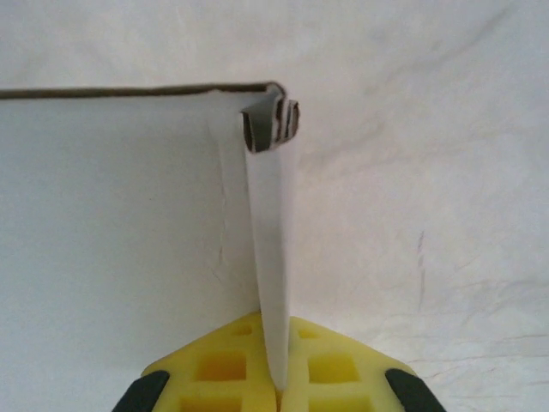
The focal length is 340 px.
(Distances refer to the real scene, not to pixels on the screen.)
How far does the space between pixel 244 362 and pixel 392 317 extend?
5.94 inches

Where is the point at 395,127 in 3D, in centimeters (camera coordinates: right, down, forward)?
(7.4, -4.7, 19.8)

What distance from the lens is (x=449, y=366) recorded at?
0.194 m

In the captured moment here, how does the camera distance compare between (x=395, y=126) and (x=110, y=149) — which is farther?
(x=395, y=126)

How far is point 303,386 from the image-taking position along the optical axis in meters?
0.062

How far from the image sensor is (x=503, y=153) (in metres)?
0.194

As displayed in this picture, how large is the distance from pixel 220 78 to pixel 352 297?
15.4cm

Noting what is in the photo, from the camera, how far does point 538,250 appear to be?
192 millimetres

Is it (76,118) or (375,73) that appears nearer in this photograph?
(76,118)

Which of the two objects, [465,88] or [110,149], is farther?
[465,88]

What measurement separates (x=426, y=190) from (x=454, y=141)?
0.033 meters

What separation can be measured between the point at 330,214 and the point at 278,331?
0.421 ft

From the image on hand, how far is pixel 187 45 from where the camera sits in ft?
0.679

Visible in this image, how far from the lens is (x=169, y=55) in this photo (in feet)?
0.681

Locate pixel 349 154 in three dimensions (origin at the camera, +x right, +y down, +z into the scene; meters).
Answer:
(0.047, -0.031, 0.200)

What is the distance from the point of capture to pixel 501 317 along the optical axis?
0.193 meters

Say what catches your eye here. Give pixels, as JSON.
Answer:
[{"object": "card strip", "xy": [273, 257]}]

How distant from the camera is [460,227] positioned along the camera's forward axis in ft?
0.639
